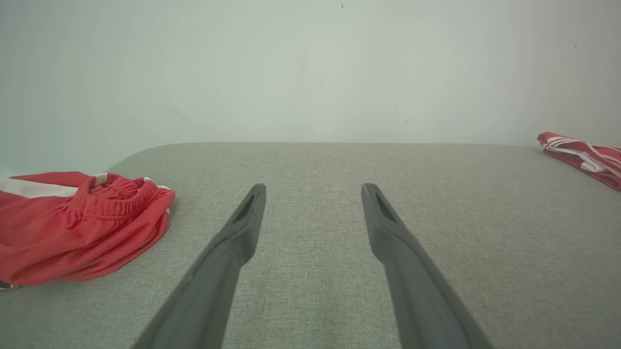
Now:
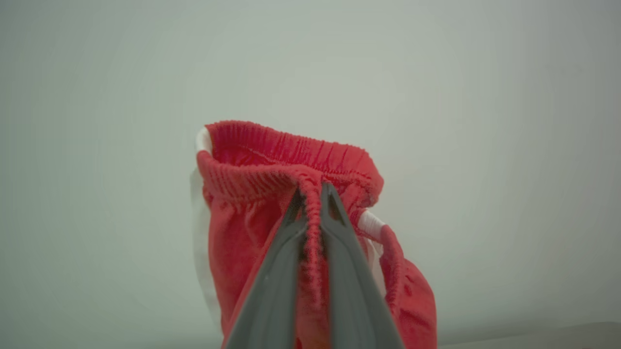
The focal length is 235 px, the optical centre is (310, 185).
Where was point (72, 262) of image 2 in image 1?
[129, 72]
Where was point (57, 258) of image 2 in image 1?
[118, 68]
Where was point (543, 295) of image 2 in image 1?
[540, 127]
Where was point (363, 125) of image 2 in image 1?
out of view
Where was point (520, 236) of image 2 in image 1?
[523, 56]
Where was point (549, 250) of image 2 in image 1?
[553, 77]
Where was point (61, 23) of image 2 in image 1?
out of view
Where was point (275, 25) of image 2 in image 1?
out of view
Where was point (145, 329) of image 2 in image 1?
[191, 132]
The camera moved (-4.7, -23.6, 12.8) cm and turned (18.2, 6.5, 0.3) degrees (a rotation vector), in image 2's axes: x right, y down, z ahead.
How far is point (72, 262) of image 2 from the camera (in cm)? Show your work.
In image 1: (129, 72)
Lens distortion: too large to triangulate
Depth ≈ 41.1 cm
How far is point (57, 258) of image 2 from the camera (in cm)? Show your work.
In image 1: (118, 68)
Lens distortion: too large to triangulate
Depth ≈ 40.6 cm
